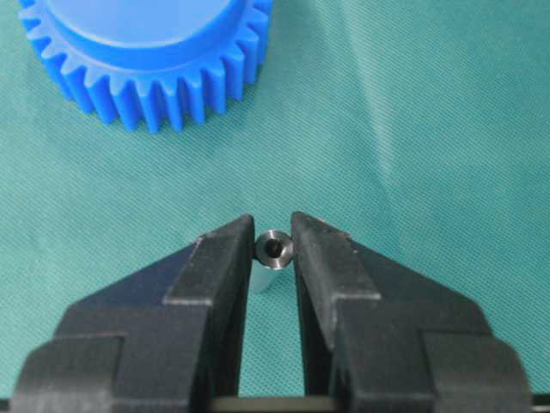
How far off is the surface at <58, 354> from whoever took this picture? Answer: 7.4 cm
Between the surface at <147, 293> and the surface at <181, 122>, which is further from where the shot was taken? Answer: the surface at <181, 122>
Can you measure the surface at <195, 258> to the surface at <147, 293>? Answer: 2.1 cm
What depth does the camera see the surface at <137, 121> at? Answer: 20.7 cm
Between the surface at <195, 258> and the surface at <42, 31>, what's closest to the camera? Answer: the surface at <195, 258>
